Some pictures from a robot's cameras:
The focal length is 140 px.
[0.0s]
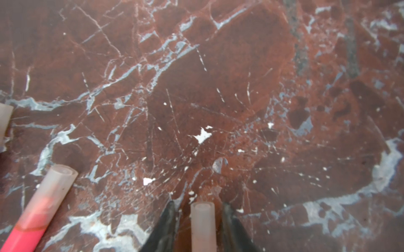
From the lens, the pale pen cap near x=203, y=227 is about 9.2 centimetres away.
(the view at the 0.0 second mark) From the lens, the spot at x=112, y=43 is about 12.1 centimetres away.
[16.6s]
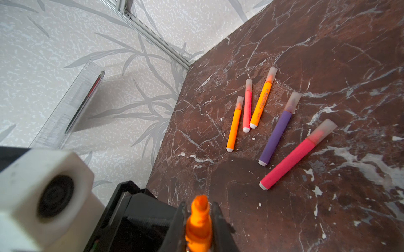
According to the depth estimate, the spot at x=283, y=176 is 22.3 centimetres from the camera.
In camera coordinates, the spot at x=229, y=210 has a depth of 27.3 centimetres.
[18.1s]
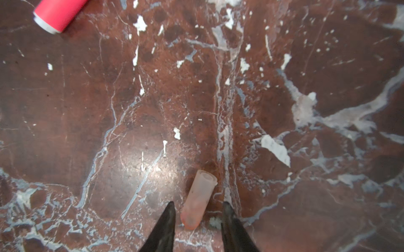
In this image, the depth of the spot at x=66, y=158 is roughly 12.2 centimetres.
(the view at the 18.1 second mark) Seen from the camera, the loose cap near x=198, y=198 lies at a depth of 10.2 centimetres.
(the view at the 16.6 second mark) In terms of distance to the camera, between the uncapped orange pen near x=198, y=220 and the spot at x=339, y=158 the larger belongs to the spot at x=339, y=158.
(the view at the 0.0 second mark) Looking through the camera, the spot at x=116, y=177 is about 10.2 centimetres away.
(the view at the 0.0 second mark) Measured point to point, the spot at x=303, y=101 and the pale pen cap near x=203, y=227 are 11.3 centimetres apart.
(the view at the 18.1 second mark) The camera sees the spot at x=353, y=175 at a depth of 9.9 centimetres.
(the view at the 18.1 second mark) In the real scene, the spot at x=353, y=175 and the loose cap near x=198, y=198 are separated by 11.0 centimetres, point to point.
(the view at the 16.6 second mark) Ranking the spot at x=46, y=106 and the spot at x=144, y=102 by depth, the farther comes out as the spot at x=144, y=102.
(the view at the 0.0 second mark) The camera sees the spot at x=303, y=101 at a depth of 11.0 centimetres.
